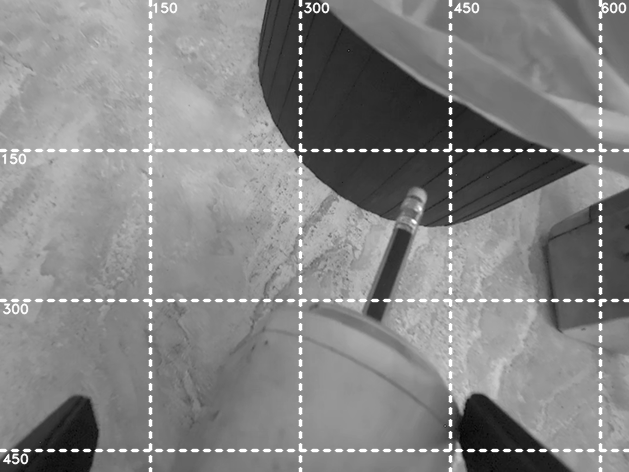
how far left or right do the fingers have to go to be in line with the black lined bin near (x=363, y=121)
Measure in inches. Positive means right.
1.4
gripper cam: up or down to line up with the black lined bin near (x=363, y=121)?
up
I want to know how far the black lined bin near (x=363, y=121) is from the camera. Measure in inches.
6.5
